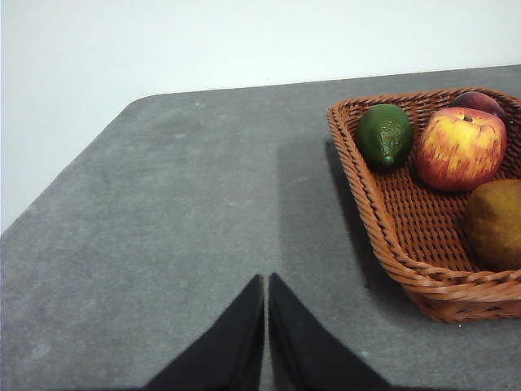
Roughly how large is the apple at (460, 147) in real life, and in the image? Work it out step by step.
True span ≈ 7.5 cm
Opposite edges: (451, 191), (470, 108)
Span in pixels = √((470 − 451)² + (191 − 108)²) = 85 px
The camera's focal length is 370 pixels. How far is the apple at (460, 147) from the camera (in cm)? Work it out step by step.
Depth = focal length × true span ÷ span in pixels = 370 × 7.5 ÷ 85 = 32.6 cm
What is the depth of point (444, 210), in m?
0.320
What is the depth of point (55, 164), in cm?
79.0
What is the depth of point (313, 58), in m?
0.678
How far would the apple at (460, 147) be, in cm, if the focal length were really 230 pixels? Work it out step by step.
Depth = focal length × true span ÷ span in pixels = 230 × 7.5 ÷ 85 = 20.3 cm
